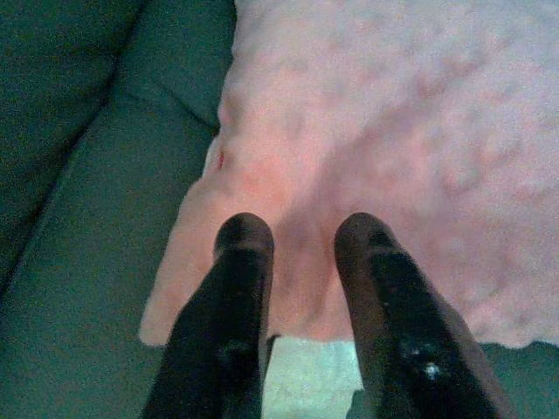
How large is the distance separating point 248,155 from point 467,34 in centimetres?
9.6

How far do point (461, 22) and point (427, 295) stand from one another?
120mm

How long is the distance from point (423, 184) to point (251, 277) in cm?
8.6

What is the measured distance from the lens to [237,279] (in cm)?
6.8

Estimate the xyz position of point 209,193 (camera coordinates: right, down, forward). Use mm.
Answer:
(-30, -6, 137)

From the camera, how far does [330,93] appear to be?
0.135 meters

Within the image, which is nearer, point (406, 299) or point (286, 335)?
point (406, 299)

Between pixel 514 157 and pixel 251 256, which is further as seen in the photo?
pixel 514 157

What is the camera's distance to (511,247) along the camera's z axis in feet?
0.427

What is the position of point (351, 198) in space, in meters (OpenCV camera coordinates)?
(0.024, -0.004, 0.127)

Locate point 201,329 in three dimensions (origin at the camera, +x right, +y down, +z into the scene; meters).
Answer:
(-0.014, 0.020, 0.060)

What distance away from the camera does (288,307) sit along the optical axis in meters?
0.123

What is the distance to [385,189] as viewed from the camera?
12.8cm

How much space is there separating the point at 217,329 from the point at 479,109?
0.434ft

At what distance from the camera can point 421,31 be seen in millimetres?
129

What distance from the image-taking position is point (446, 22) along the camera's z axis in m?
0.132

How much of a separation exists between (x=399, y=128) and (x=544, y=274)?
2.79 inches

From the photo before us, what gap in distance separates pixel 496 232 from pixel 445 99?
5.5cm

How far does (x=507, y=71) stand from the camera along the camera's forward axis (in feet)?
0.429

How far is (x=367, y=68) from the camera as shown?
13.6cm

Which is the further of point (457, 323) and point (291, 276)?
point (291, 276)
